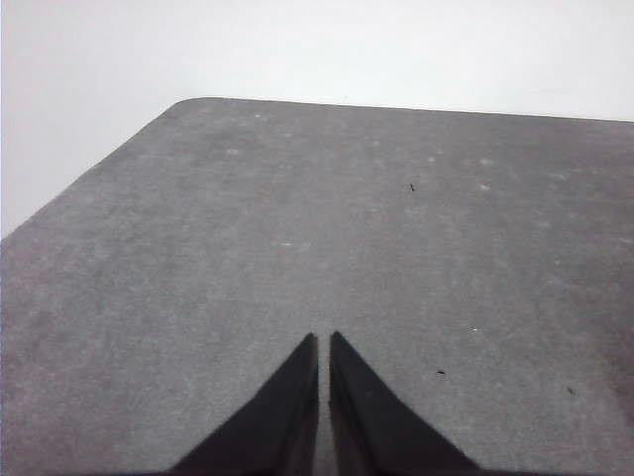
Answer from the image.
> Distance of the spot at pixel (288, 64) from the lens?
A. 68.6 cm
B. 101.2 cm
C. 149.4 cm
A
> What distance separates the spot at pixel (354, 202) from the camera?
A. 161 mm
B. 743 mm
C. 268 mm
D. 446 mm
D
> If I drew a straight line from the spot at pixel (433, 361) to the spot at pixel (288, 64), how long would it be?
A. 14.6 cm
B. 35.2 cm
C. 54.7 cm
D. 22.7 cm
C
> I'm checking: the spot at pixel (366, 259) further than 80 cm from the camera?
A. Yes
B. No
B
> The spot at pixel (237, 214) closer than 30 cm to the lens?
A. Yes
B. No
B
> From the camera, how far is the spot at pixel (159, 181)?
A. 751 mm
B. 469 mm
B
